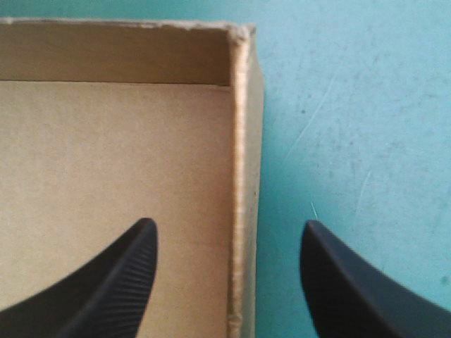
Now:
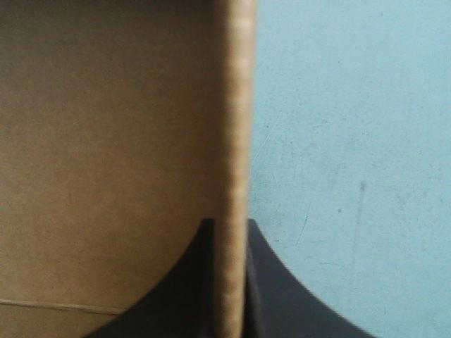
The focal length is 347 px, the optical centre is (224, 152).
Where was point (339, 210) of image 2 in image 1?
[444, 280]
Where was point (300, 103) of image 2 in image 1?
[372, 60]
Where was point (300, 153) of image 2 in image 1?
[368, 164]
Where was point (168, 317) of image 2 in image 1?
on the gripper
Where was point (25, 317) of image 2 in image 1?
out of view
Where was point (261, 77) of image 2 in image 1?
[290, 10]
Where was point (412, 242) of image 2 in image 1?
out of view
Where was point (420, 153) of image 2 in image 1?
out of view
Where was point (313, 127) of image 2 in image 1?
[399, 110]
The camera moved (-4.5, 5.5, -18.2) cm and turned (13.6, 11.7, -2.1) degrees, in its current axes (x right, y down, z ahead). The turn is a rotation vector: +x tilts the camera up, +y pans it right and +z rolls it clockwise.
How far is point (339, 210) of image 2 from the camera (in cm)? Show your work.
Same point in image 1: (444, 280)
Lens distortion: small
With the camera's turn undone = (444, 280) rotated by (-13.6, -11.7, 2.1) degrees = (368, 372)
Shift in y = 372 - 210 = 162 px
Pixels from centre = 372 - 152 = 220 px
Depth = (focal length × move down - pixels from centre × move ahead) / shift = (347 × 5.5 - 220 × (-18.2)) / 162 = (1908.5 - (-4004)) / 162 = 5912.5 / 162 = 36.5 cm
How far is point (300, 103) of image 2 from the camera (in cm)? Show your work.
Same point in image 1: (372, 60)
Lens distortion: small
With the camera's turn undone = (372, 60) rotated by (-13.6, -11.7, 2.1) degrees = (292, 151)
Shift in y = 151 - 103 = 48 px
Pixels from centre = 151 - 152 = -1 px
Depth = (focal length × move down - pixels from centre × move ahead) / shift = (347 × 5.5 - (-1) × (-18.2)) / 48 = (1908.5 - 18.2) / 48 = 1890.3 / 48 = 39.4 cm
